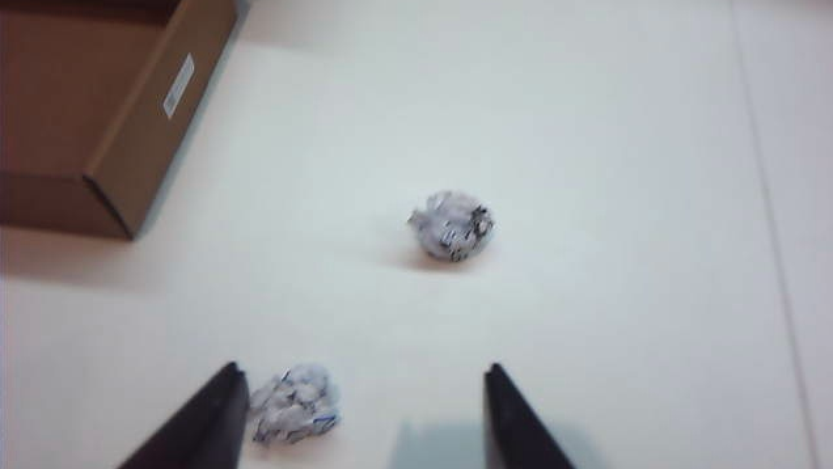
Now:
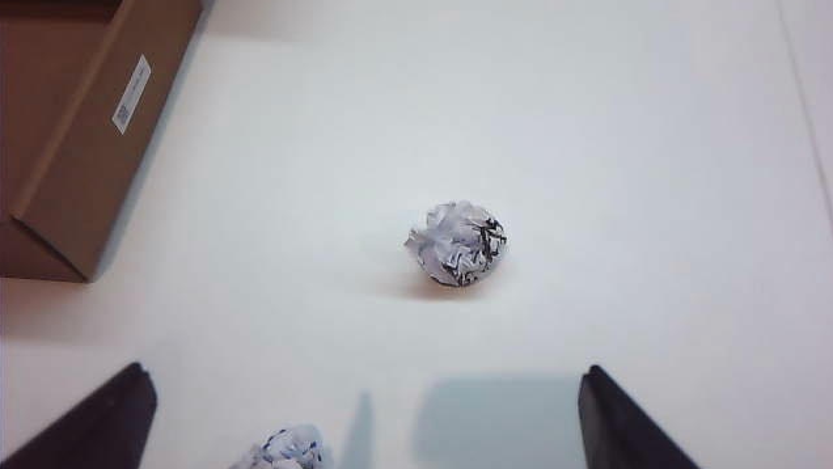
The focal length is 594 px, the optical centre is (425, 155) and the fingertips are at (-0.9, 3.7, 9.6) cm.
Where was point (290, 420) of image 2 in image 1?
[303, 359]
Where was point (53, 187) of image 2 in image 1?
[116, 155]
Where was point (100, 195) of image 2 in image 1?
[148, 167]
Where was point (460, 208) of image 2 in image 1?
[455, 197]
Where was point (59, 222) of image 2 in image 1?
[118, 185]
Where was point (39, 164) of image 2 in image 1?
[107, 135]
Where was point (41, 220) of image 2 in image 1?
[104, 181]
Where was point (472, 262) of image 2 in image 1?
[463, 241]
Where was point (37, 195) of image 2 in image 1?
[103, 161]
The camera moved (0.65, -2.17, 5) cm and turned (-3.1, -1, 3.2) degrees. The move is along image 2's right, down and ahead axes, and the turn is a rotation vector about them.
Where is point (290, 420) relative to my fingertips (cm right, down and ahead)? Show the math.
Match in image 1: (303, 359)
Lens distortion: small
Without the rotation = (303, 359) rotated by (3.1, 1, -3.2) degrees = (326, 329)
Parallax in y = 329 - 420 = -91 px
Pixels from centre = 329 - 155 = 174 px
Depth = (focal length * move down - pixels from centre * move ahead) / parallax = (594 * (-2.17) - 174 * 5) / (-91) = (-1288.98 - 870) / (-91) = -2158.98 / (-91) = 23.7 cm
Right of the camera = (x - centre x) * depth / focal length = (290 - 425) * 23.7 / 594 = -5.4 cm
Down from the camera = (y - centre y) * depth / focal length = (420 - 155) * 23.7 / 594 = 10.6 cm
From the fingertips = (right, down, depth) - fingertips = (-5.4, 10.6, 23.7) - (-0.9, 3.7, 9.6) = (-4.5, 6.9, 14.1) cm
Would the fingertips close on that exact spot? no
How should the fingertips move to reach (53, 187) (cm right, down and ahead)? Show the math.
Match in image 1: (116, 155)
Lens distortion: small
Without the rotation = (116, 155) rotated by (3.1, 1, -3.2) degrees = (128, 140)
Parallax in x = 128 - 53 = 75 px
Pixels from centre = 128 - 425 = -297 px
Depth = (focal length * move right - pixels from centre * move ahead) / parallax = (594 * 0.65 - (-297) * 5) / 75 = (386.1 - (-1485)) / 75 = 1871.1 / 75 = 24.9 cm
Right of the camera = (x - centre x) * depth / focal length = (53 - 425) * 24.9 / 594 = -15.6 cm
Down from the camera = (y - centre y) * depth / focal length = (187 - 155) * 24.9 / 594 = 1.3 cm
From the fingertips = (right, down, depth) - fingertips = (-15.6, 1.3, 24.9) - (-0.9, 3.7, 9.6) = (-14.7, -2.4, 15.3) cm
Would the fingertips close on that exact spot? no
